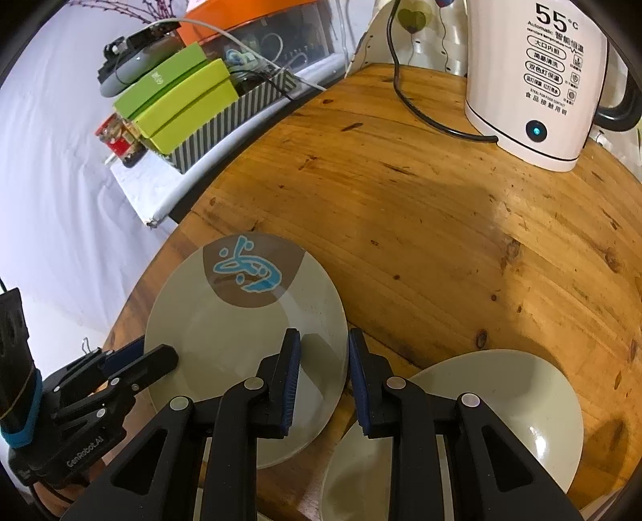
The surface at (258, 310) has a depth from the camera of 5.7 inches.
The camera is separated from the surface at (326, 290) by 5.0 inches.
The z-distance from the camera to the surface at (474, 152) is 6.5 inches.
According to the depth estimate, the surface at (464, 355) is 3.8 inches from the camera.
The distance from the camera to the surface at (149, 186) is 11.9 inches.
